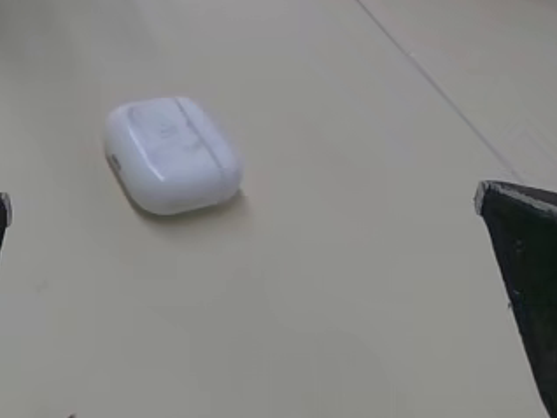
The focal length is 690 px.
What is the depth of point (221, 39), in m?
0.338
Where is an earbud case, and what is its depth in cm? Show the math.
Position in the image: (176, 156)
Edges: (113, 170), (228, 139)
Size in pixels = √((228 − 113)² + (170 − 139)²) = 119 px
Actual size ≈ 4.4 cm
Distance = focal length × actual size ÷ size in pixels = 690 × 4.4 ÷ 119 = 25.5 cm
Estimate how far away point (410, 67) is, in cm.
35.9
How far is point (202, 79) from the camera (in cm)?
30.9
